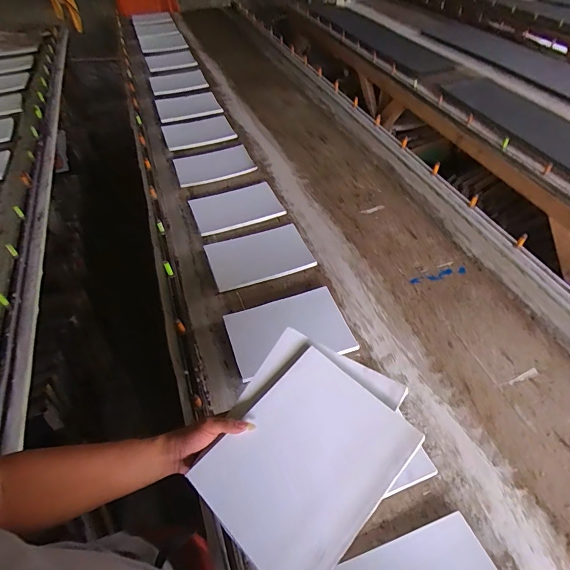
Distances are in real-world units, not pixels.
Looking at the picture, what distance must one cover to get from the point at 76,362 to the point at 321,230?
38.00 inches

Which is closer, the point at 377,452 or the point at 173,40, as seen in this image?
the point at 377,452

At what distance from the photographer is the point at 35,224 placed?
1.060 metres

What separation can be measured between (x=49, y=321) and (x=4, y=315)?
496 mm

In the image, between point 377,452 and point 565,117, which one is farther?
point 565,117

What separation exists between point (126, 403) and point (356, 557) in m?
0.981

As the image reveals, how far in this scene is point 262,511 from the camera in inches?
20.17

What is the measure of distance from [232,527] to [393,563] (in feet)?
0.847

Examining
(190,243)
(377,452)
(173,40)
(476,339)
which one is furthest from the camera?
(173,40)

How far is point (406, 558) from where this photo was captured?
1.852 feet

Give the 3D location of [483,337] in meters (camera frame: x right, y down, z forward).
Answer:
(0.443, 0.118, 0.833)

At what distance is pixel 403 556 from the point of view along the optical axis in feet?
1.859

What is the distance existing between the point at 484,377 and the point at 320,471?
0.444 m

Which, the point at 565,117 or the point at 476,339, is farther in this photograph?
the point at 565,117

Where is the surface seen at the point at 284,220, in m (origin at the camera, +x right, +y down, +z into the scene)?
(-0.003, -0.187, 1.091)

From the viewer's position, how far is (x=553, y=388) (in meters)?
0.750

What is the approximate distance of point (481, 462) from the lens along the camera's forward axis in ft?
2.194

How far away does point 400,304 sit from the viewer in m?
0.900

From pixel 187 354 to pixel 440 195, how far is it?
2.892 feet

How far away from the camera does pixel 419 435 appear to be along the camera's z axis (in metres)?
0.520

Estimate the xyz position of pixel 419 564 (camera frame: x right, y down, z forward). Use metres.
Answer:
(0.199, 0.413, 0.553)

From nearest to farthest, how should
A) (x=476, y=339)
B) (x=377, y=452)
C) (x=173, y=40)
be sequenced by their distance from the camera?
(x=377, y=452) → (x=476, y=339) → (x=173, y=40)

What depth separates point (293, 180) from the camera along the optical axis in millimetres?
1218
